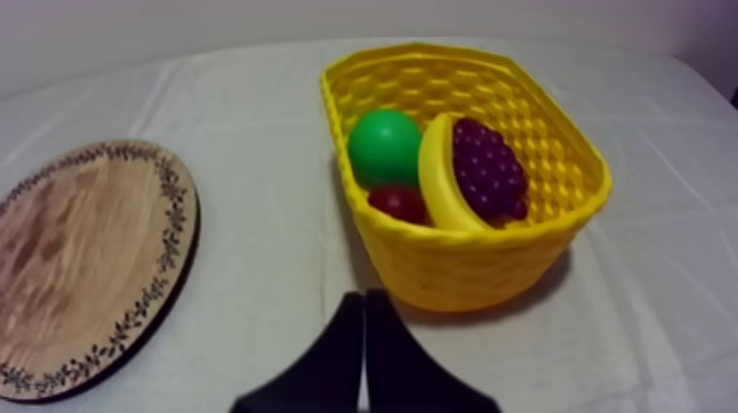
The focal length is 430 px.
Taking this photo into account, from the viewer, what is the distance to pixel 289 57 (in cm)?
54.6

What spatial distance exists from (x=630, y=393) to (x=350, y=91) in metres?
0.33

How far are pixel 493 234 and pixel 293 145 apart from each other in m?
0.26

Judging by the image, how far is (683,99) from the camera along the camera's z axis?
0.53m

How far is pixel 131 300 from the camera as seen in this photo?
28.0 centimetres

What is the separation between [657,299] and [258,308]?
0.32 m

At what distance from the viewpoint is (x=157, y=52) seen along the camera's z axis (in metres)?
0.55

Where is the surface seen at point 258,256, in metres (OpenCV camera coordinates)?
(-0.096, 0.038, 0.325)

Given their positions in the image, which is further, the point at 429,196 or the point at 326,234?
the point at 326,234

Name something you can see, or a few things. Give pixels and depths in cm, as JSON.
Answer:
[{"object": "grapes", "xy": [490, 170], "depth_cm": 33.1}, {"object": "yellow basket", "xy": [472, 269], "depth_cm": 23.6}]

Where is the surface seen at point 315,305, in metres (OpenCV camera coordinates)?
(-0.047, 0.070, 0.298)

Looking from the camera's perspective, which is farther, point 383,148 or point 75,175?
point 75,175

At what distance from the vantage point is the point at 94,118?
0.46m

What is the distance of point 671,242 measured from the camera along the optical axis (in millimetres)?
339

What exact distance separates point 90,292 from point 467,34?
0.59 meters

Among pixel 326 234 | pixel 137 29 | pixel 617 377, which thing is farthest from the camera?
pixel 137 29

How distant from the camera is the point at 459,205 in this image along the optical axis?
306 mm

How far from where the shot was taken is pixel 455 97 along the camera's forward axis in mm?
390
